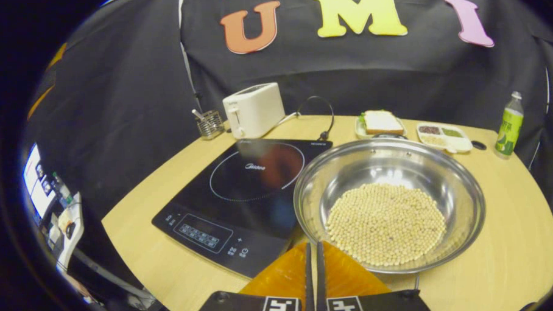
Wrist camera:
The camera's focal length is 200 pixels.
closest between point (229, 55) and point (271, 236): point (271, 236)
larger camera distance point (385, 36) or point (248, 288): point (385, 36)
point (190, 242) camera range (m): 0.249
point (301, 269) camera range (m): 0.100
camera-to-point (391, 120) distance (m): 0.503
